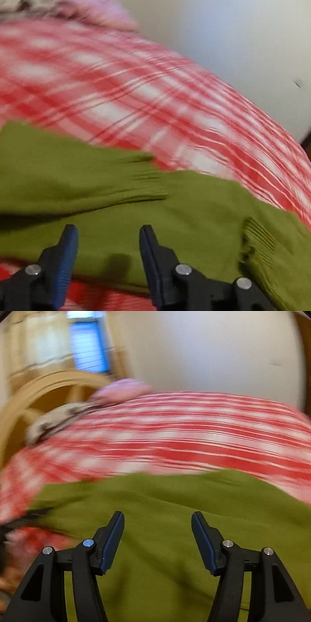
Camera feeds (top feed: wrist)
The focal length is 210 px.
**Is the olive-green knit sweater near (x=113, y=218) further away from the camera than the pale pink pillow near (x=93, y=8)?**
no

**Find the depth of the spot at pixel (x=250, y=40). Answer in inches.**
around 68.0 in

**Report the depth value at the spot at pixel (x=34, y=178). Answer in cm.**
around 13.5 cm

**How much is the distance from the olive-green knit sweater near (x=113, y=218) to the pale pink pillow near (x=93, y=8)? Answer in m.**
around 1.183 m

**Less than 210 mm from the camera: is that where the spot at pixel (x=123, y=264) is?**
yes

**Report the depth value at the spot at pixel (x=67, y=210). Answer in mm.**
around 138 mm

